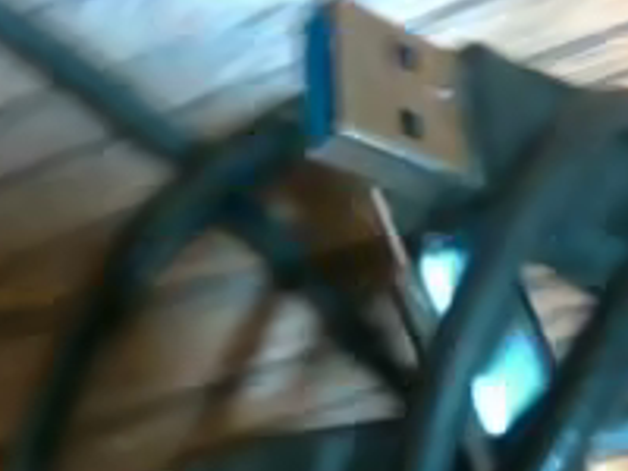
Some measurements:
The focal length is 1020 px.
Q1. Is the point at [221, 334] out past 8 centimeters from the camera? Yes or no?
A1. Yes

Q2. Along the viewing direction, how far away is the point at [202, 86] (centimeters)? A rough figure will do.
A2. 11 centimeters

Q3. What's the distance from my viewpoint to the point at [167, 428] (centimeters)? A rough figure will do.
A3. 11 centimeters

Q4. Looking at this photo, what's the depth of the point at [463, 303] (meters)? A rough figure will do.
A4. 0.09 meters

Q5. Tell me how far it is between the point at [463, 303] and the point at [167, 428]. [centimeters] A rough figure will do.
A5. 4 centimeters

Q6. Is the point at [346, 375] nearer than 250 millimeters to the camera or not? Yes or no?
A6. Yes

